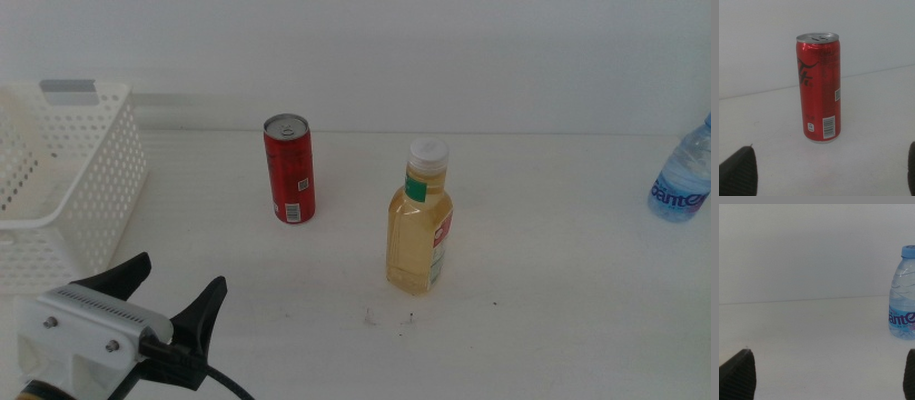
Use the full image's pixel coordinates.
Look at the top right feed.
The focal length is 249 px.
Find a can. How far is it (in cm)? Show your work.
Pixel: (819, 87)
Edge pixels: (799, 88), (840, 87)
Size in pixels = √((840 - 799)² + (88 - 87)²) = 41 px
Actual size ≈ 5.3 cm
Depth = focal length × actual size / size in pixels = 249 × 5.3 / 41 = 32.2 cm
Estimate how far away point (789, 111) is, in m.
0.441
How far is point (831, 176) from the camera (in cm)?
30.0
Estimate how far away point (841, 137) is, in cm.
36.9
